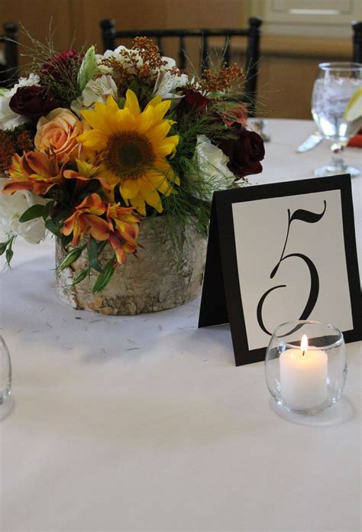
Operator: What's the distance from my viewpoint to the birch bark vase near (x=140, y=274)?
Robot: around 1061mm
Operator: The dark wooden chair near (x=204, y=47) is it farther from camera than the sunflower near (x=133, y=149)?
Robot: yes
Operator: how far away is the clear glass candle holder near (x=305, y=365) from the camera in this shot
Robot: around 904mm
